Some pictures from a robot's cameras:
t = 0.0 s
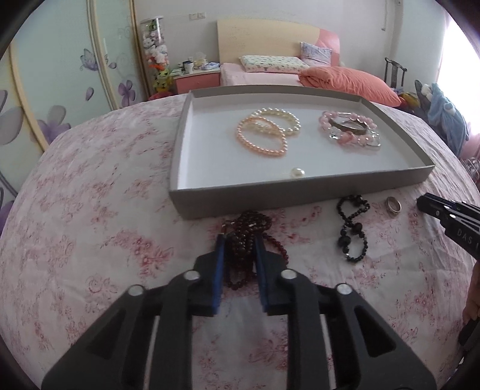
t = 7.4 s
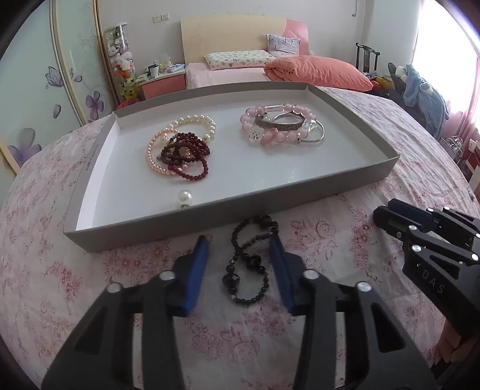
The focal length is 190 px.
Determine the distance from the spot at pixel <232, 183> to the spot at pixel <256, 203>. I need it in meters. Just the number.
0.046
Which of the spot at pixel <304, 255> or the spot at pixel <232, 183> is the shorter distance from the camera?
spot at pixel <304, 255>
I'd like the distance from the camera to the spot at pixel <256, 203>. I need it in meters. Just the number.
0.120
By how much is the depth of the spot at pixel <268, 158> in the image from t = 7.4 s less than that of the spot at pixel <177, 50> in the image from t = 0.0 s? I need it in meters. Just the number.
1.287
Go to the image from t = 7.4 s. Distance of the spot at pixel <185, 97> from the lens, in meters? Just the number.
0.234
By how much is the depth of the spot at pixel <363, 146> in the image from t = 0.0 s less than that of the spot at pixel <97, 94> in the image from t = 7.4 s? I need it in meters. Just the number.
0.941
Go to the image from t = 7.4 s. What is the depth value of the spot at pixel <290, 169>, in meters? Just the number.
0.170
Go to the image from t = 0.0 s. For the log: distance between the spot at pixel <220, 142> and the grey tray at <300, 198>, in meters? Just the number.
0.113
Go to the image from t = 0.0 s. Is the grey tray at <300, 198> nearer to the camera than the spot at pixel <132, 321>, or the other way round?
spot at pixel <132, 321>
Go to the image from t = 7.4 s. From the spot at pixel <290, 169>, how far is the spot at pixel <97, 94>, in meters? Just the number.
1.936
